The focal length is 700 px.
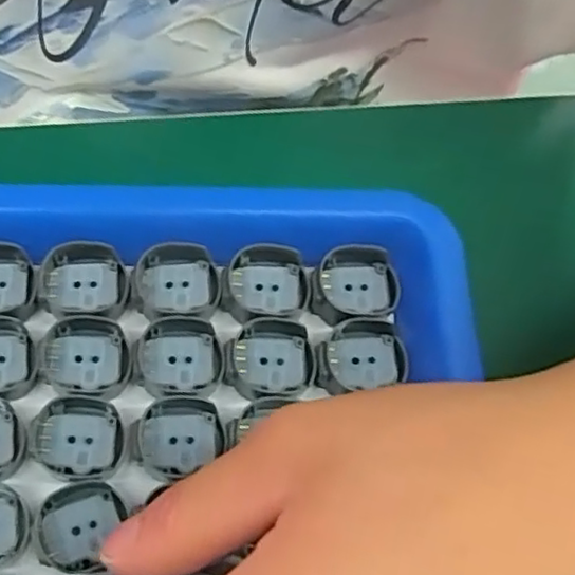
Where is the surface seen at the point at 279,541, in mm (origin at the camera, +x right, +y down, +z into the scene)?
(-2, 51, 135)

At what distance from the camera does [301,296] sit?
9.28 inches

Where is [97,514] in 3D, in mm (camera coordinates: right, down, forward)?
(-56, 67, 193)

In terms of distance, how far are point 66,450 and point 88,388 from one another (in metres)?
0.021

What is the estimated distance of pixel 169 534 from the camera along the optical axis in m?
0.154

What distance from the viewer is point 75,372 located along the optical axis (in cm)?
20.8

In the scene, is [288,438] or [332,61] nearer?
[288,438]

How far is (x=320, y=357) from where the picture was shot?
225 mm

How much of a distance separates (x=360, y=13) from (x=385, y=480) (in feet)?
0.618

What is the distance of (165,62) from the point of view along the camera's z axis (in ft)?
0.871

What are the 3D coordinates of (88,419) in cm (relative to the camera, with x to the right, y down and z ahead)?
(-6.1, 4.1, 20.4)

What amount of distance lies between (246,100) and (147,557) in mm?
190

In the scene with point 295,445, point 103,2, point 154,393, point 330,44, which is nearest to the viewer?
point 295,445

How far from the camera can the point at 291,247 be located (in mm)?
235

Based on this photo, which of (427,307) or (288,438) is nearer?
(288,438)

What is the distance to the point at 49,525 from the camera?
18.9cm

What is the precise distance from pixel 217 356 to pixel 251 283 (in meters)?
0.028

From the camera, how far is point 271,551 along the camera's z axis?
0.134 m

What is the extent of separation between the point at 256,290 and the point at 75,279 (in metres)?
0.060

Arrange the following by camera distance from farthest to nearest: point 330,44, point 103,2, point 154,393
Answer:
1. point 330,44
2. point 103,2
3. point 154,393

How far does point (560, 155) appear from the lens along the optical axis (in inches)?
11.60

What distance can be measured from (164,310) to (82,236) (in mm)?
36
